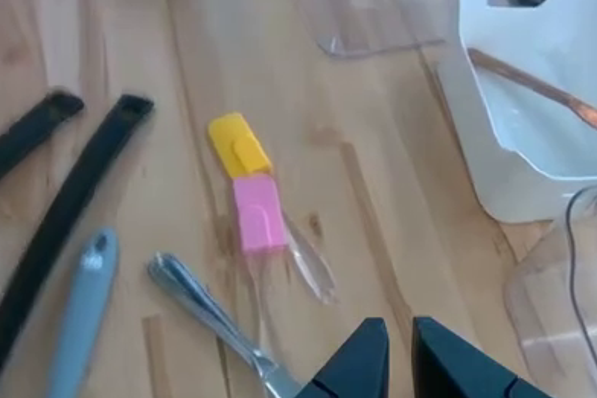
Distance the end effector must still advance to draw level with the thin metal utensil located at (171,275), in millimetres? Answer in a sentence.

Projected onto the approach axis, the distance from the fingertips to the thin metal utensil located at (171,275) comes to 207 millimetres.

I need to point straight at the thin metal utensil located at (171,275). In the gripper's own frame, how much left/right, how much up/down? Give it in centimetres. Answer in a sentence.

The sideways and vertical offset from the gripper's axis to the thin metal utensil located at (171,275) is 14 centimetres to the left and 7 centimetres down.

